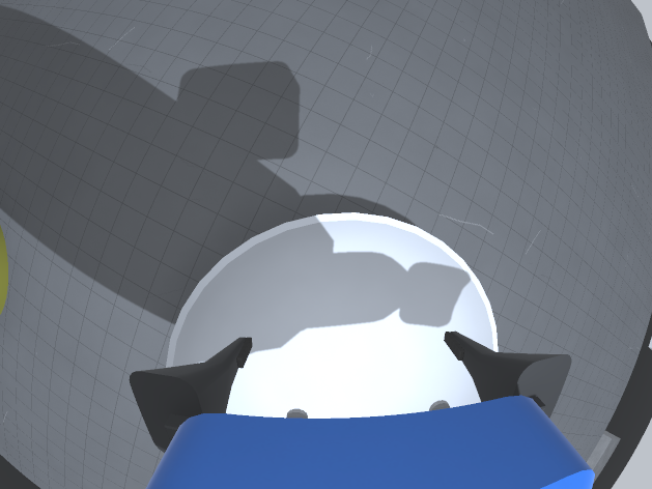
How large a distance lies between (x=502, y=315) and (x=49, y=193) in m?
0.302

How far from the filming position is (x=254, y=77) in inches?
5.92

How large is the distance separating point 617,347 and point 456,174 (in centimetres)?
27.6

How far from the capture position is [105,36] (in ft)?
0.439

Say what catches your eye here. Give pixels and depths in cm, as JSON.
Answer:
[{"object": "bowl", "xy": [339, 319], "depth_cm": 15.4}]

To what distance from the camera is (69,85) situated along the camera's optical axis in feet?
0.431

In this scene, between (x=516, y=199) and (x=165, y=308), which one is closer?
(x=165, y=308)

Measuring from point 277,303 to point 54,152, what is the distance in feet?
0.563

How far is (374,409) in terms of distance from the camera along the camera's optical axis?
6.22 inches

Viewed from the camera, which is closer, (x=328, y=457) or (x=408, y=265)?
(x=328, y=457)

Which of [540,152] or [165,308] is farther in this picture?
[540,152]

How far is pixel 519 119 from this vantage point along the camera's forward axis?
17.6 centimetres

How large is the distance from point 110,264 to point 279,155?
11.2 centimetres

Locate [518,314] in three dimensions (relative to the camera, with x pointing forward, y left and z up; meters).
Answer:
(0.177, -0.133, -0.048)

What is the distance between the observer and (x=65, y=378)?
13.3 centimetres

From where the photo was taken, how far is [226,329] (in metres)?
0.136

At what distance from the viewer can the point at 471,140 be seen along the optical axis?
0.170m

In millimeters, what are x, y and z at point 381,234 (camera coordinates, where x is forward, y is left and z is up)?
(131, -24, 4)
